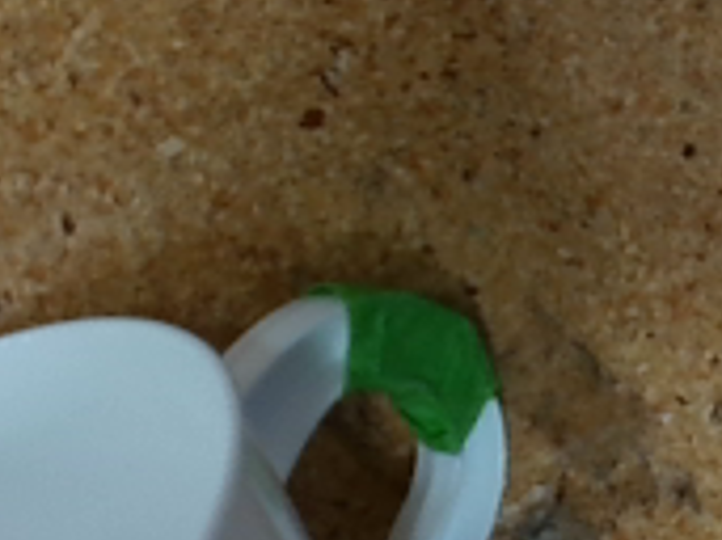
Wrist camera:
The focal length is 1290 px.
[request] Pixel 238,504 — depth in cm?
[reply] about 10 centimetres
[request] At what distance from the camera does pixel 399,44 appear in cm?
[reply] about 13 centimetres
[request] depth of pixel 35,326
Report lengths in cm.
[reply] about 14 centimetres
[request] For this image, determine the depth of pixel 589,276. Report lengths in cm.
[reply] about 15 centimetres
[request] Give an estimate of the distance between pixel 589,276 and pixel 238,504. Report lengths in cm.
[reply] about 6 centimetres
[request] Roughly how far is pixel 703,259 from pixel 605,111 in the actual scene in cm?
[reply] about 2 centimetres
